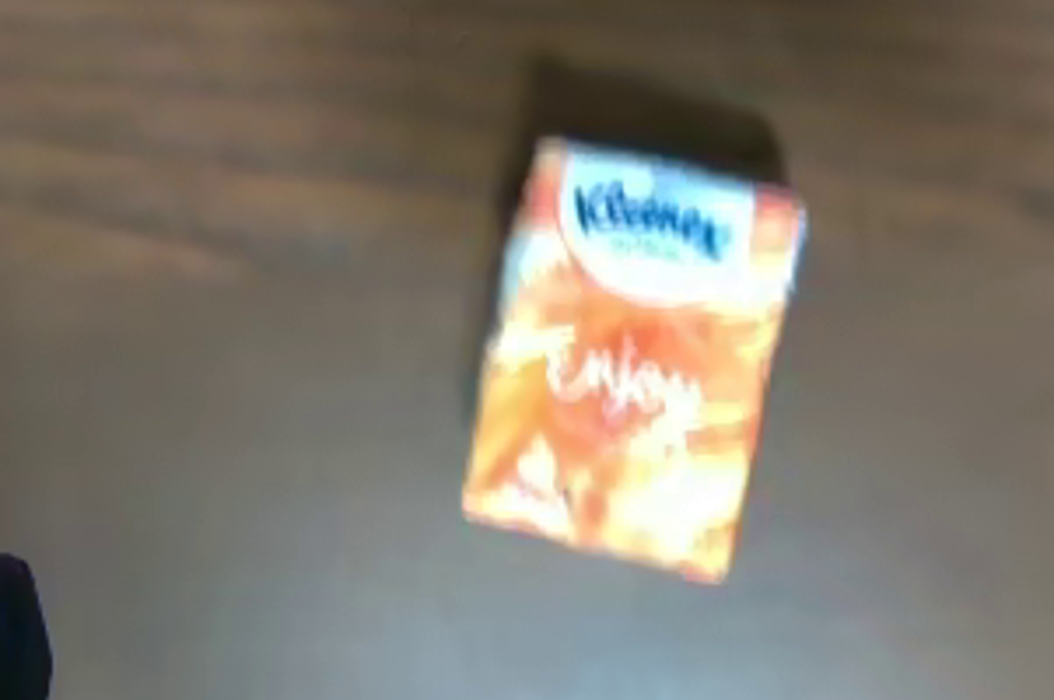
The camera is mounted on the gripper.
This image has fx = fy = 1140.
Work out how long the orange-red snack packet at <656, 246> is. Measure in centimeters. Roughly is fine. About 7 centimeters.
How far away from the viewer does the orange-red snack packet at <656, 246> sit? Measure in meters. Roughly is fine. About 0.21 meters.
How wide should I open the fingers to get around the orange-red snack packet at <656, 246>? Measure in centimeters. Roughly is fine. About 5 centimeters.
